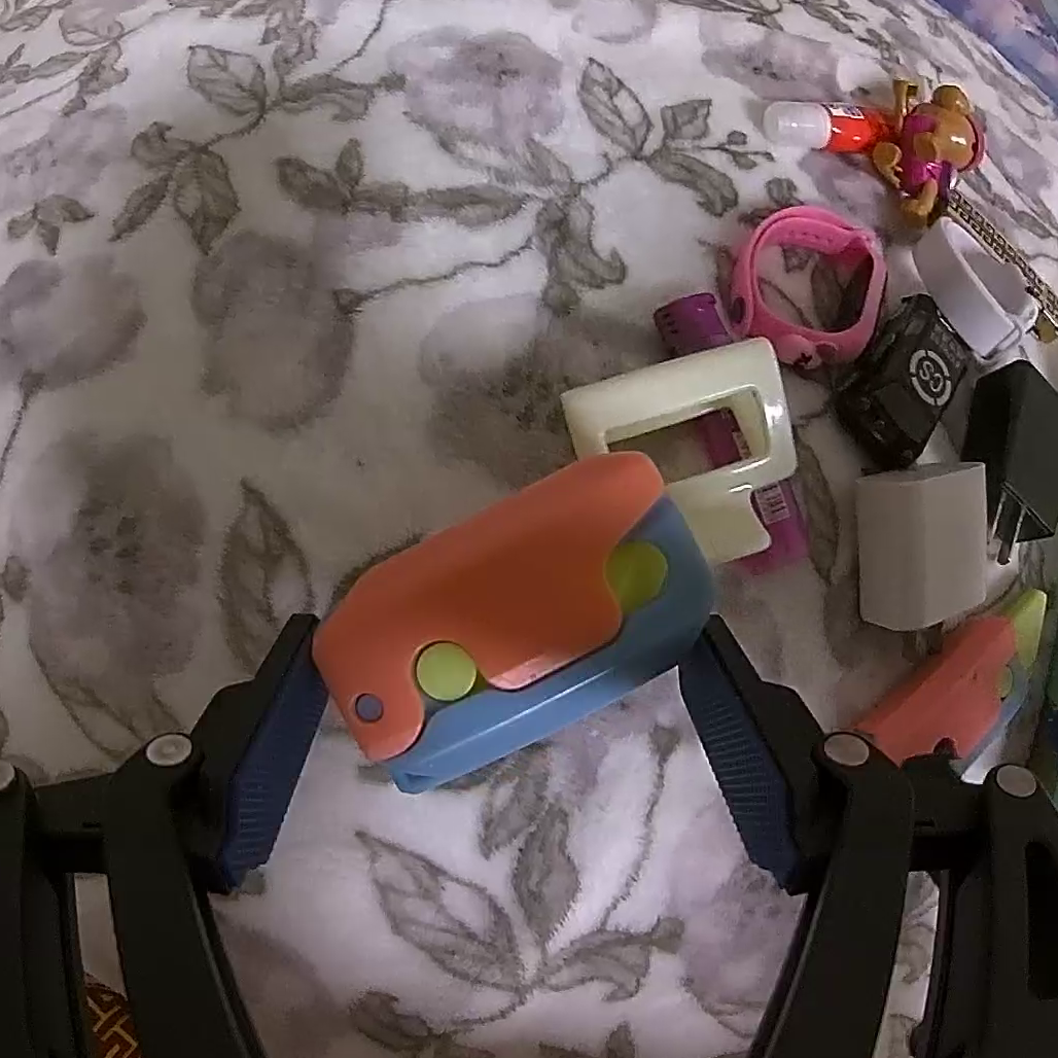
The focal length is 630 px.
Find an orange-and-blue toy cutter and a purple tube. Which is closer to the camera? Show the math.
Orange-and-blue toy cutter: pixel (517, 621), depth ≈ 10.1 cm
Purple tube: pixel (689, 323), depth ≈ 16.9 cm
Comparison: 10.1 < 16.9
Closer to the camera: orange-and-blue toy cutter
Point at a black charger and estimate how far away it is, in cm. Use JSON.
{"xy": [1020, 426], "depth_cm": 15.7}
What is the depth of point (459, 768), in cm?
10.0
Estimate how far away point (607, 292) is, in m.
0.179
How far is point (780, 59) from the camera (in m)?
0.218
